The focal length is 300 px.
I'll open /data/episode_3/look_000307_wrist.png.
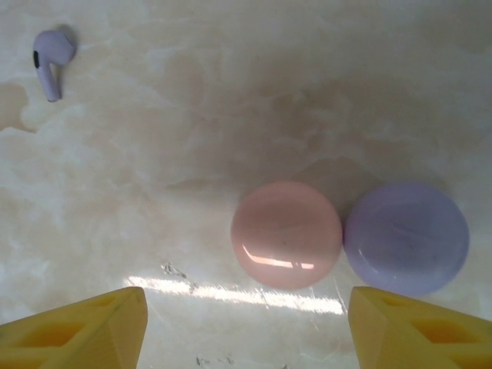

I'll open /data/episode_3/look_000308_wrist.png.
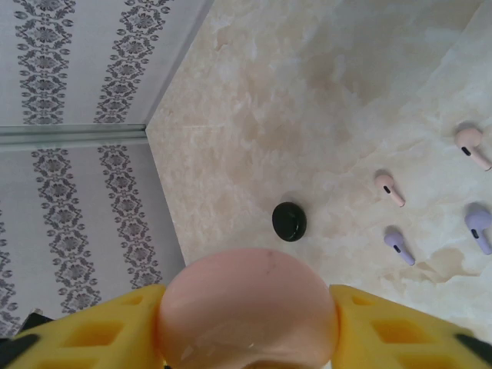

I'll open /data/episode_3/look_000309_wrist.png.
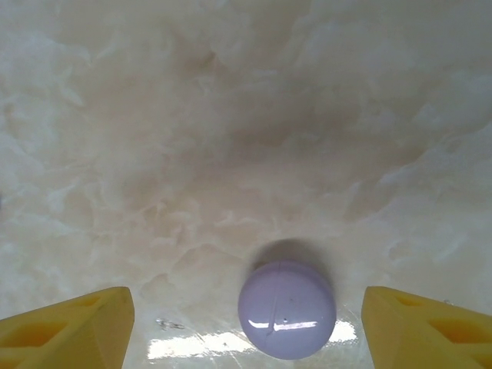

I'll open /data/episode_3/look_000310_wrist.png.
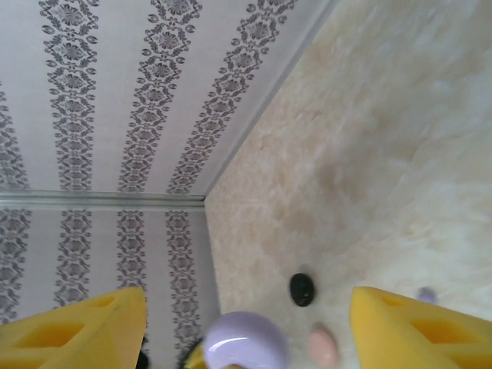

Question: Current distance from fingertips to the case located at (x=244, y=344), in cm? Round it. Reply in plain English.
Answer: Distance is 8 cm.

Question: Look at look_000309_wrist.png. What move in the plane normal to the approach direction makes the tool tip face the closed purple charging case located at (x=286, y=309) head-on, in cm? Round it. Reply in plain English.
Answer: Move 2 cm right and 4 cm down to align with the closed purple charging case located at (x=286, y=309).

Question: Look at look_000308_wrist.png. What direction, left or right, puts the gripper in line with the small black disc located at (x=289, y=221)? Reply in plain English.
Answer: For the small black disc located at (x=289, y=221), it's right.

